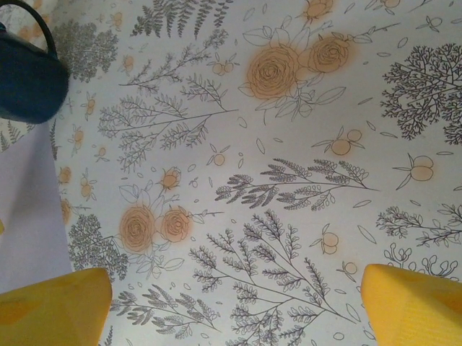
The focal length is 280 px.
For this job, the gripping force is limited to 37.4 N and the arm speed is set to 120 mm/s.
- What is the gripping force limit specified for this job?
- The gripping force limit is 37.4 N.
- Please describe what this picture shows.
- The picture shows a pale surface printed with flowers and leafy sprigs, with a dark blue mug at the upper left, a plain pale sheet-like item at the left edge, and two yellow gripper fingers at the lower corners.
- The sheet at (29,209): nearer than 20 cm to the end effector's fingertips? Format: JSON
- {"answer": false}
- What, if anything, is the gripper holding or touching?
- The gripper does not appear to be holding anything.
